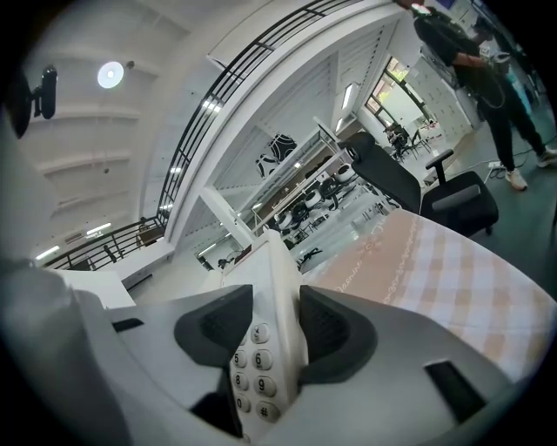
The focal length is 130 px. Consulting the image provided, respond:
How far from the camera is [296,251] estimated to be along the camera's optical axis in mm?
2430

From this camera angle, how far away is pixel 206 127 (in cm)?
208.3

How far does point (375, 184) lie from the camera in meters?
0.58

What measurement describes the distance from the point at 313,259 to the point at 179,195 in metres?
3.10

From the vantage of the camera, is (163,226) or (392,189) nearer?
(392,189)

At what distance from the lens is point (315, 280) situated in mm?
516

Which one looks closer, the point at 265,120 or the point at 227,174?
the point at 265,120

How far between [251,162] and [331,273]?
346.1 cm

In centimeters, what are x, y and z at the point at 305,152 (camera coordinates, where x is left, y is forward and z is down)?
(-49.6, 210.2, -118.6)

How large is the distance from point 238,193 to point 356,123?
17.836ft

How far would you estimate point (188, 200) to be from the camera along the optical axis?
2.40m

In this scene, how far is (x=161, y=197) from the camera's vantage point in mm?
2998

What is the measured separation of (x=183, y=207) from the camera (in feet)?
8.30

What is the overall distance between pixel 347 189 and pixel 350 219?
1.649ft

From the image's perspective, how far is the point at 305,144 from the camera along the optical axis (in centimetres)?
157.8

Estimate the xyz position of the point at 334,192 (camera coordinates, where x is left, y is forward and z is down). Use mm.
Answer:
(-751, 1621, -384)

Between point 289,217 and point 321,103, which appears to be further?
point 321,103
